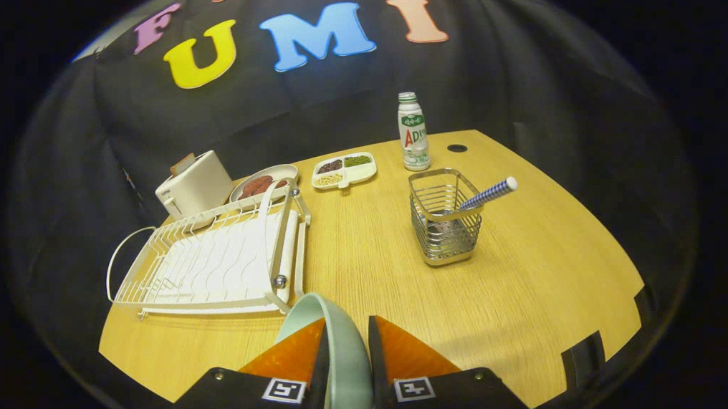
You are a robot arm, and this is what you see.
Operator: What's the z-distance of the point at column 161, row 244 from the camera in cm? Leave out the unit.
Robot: 45.6
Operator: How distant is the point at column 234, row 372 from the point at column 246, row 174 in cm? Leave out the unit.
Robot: 90.9
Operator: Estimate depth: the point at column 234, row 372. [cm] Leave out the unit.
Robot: 5.5
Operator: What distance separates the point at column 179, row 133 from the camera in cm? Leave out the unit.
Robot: 67.9
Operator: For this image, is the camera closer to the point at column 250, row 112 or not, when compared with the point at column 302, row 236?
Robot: No.
